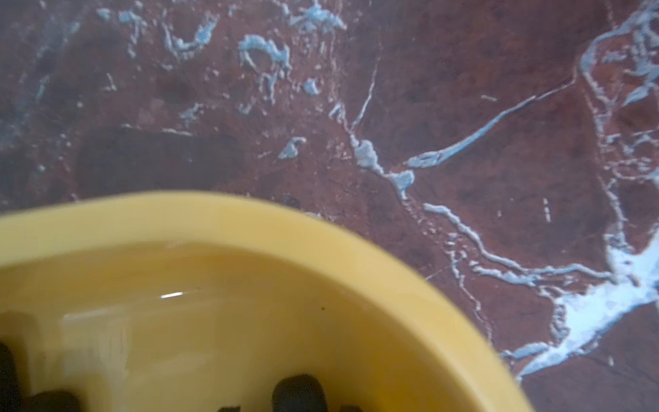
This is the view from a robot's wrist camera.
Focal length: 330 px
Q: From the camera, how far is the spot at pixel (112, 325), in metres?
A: 0.090
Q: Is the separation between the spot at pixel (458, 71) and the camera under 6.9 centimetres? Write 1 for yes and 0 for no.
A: 0
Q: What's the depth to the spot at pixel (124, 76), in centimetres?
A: 10.2
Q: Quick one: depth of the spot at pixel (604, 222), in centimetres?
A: 11.9
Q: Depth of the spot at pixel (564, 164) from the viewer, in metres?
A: 0.119
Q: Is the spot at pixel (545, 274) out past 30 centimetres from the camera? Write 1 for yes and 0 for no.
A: 0
